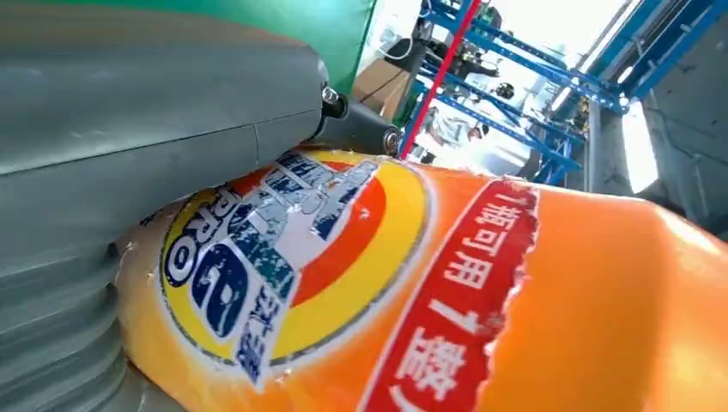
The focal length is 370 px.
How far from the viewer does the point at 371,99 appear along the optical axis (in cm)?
99.1

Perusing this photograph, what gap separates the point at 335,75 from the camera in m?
0.849
